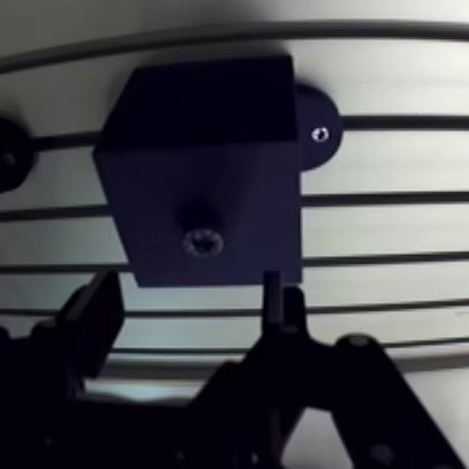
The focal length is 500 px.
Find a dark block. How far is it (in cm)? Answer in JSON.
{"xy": [197, 154], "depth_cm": 17.0}
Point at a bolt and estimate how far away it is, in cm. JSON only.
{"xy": [319, 133], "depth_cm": 23.3}
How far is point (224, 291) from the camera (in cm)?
33.1
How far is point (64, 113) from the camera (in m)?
0.234
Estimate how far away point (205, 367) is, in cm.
40.1
